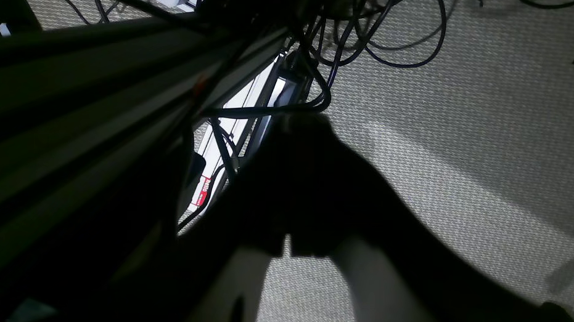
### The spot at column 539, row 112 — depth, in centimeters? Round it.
55 centimeters.

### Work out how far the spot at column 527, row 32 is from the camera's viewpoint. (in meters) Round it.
0.50 meters.

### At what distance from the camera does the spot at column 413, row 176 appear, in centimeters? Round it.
65 centimeters.

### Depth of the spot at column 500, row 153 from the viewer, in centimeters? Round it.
59 centimeters.

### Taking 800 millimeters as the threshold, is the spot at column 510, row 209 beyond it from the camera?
No.

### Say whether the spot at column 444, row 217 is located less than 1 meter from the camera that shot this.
Yes.

